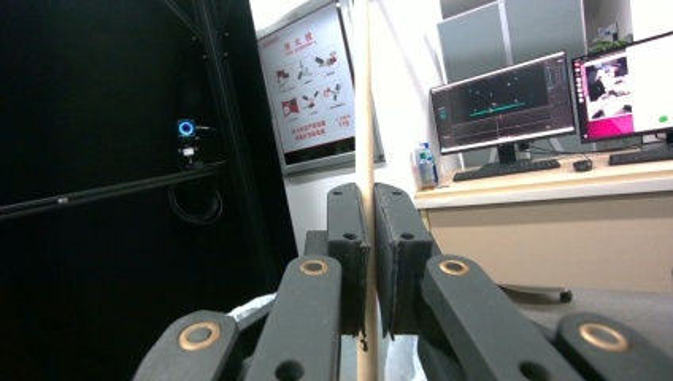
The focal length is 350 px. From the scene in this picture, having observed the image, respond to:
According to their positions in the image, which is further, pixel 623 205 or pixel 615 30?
pixel 615 30

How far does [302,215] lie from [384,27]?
1008 millimetres

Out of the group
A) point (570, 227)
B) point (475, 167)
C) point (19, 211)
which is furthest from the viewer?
point (475, 167)

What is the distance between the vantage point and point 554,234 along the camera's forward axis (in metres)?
1.26

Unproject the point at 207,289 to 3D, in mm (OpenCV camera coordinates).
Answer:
(-576, 444, 1550)

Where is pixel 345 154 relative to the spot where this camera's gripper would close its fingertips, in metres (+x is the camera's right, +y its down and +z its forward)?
(0.040, -0.182, 1.527)

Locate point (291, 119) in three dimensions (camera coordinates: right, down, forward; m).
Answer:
(-0.224, -0.368, 1.770)

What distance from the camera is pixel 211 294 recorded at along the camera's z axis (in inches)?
61.62

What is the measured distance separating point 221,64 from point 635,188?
1.66 m

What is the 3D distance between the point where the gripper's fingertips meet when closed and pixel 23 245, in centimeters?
137.2

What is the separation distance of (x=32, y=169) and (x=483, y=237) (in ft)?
5.32

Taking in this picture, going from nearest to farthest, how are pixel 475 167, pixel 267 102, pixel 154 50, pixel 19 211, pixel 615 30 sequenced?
pixel 19 211, pixel 154 50, pixel 267 102, pixel 475 167, pixel 615 30

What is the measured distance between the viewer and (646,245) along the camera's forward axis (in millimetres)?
1115

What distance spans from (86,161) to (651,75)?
2092 mm

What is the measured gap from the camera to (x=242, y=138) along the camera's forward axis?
164.2 centimetres

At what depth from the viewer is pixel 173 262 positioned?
56.92 inches

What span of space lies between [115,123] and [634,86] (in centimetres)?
199.1

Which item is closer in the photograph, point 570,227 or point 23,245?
point 23,245

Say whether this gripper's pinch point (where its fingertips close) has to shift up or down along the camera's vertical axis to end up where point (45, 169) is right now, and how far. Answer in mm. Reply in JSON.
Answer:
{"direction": "up", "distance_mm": 81}

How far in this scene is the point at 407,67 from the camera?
1620mm

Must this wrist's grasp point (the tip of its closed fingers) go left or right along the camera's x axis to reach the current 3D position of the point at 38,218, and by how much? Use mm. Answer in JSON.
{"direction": "left", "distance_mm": 955}

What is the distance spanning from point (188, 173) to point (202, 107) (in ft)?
1.07

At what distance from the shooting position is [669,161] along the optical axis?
1154 millimetres

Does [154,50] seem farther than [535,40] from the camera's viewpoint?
No

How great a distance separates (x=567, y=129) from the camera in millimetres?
1481

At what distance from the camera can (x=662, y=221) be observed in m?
1.08

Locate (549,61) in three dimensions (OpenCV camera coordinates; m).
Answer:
(0.919, -0.557, 1.460)
